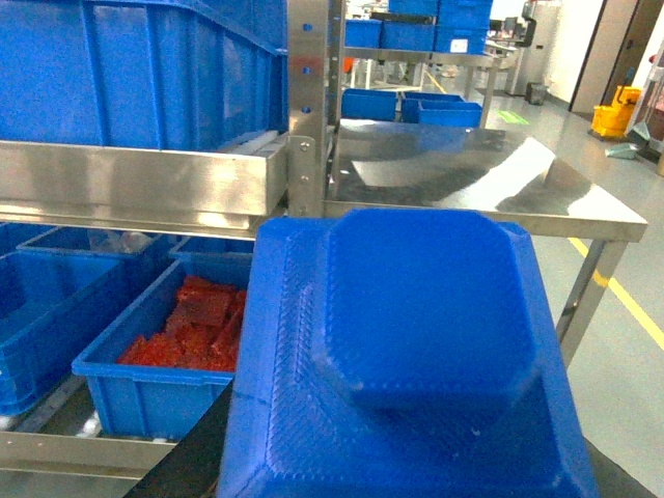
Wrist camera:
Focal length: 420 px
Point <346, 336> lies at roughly 2.4 inches from the camera.
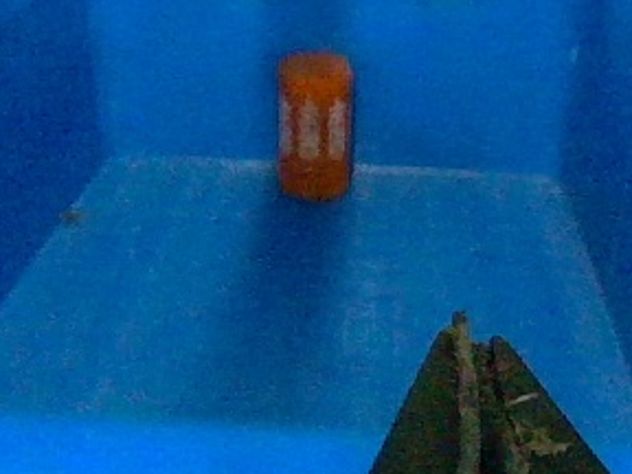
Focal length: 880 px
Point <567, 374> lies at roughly 15.9 inches from the camera.
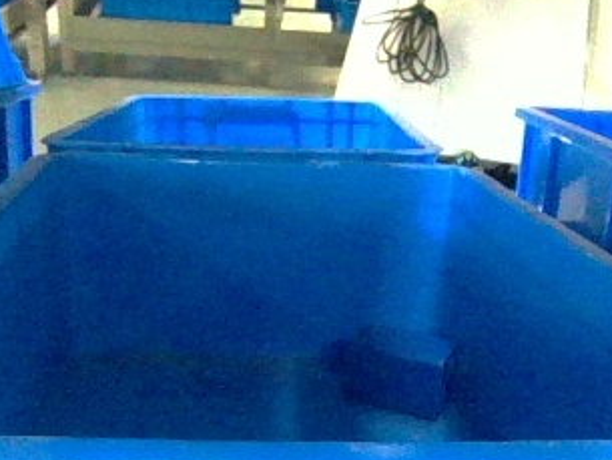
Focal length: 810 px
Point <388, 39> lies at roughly 61.6 inches from the camera.
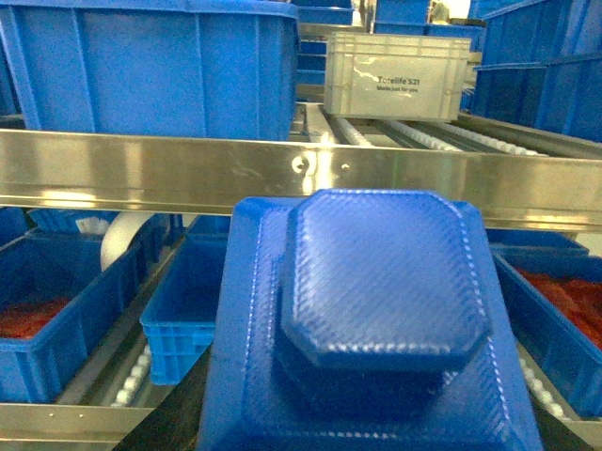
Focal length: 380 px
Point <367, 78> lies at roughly 42.3 inches from the camera.
